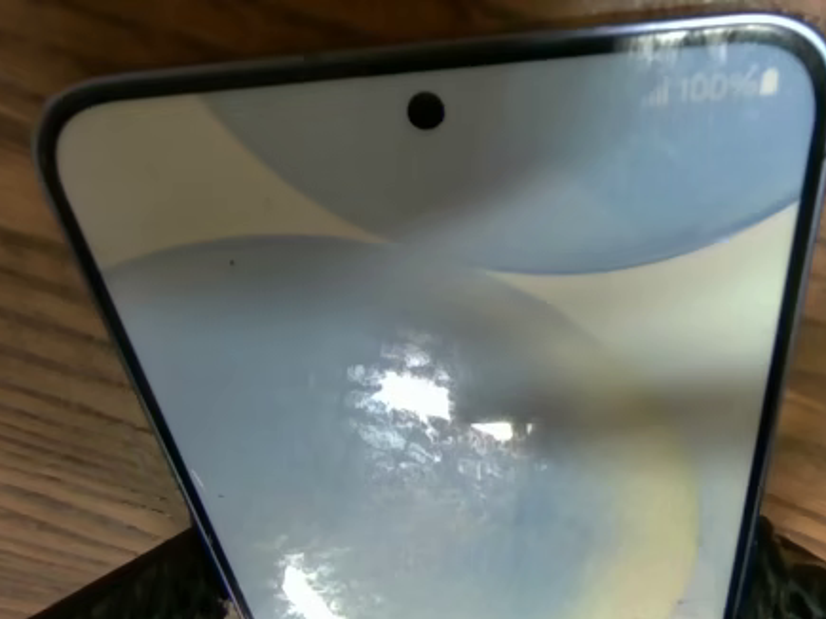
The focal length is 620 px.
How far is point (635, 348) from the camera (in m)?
0.070
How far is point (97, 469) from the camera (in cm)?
8.7
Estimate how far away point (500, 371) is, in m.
0.071
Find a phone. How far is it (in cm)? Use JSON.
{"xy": [445, 249], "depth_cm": 6.4}
